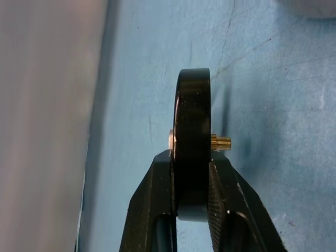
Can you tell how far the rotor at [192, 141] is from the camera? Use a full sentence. Measured from the camera, the rotor at [192, 141] is 8 cm away.
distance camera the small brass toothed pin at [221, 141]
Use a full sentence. The estimated depth of the small brass toothed pin at [221, 141] from the camera is 11 cm.
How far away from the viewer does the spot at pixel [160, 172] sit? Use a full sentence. The spot at pixel [160, 172] has a depth from the camera of 7 cm.
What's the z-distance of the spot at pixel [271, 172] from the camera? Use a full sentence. The spot at pixel [271, 172] lies at roughly 12 cm from the camera.
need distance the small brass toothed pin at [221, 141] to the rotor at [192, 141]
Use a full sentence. From the small brass toothed pin at [221, 141] to the rotor at [192, 141] it is 4 cm.
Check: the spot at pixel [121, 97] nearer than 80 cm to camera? Yes
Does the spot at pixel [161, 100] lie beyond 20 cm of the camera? Yes
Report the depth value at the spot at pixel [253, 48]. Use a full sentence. In this image, the depth of the spot at pixel [253, 48] is roughly 14 cm.
